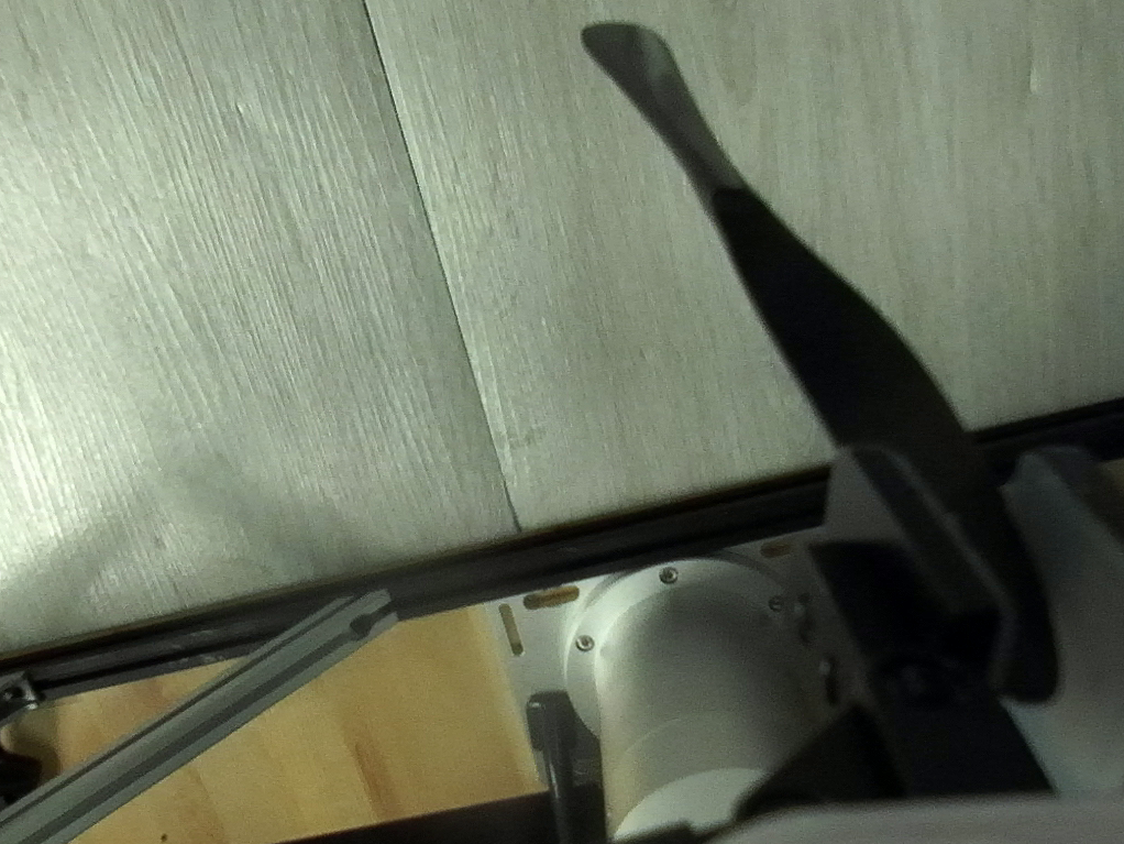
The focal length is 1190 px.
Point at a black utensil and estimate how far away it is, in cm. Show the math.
Position in the image: (813, 325)
Opposite edges: (795, 376), (883, 318)
Span in the image = √((883 − 795)² + (376 − 318)²) = 105 px
Physical span ≈ 1.6 cm
Depth = focal length × physical span ÷ span in the image = 1190 × 1.6 ÷ 105 = 18.1 cm
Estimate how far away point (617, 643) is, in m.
0.564
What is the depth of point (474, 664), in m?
0.619
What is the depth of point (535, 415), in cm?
55.2
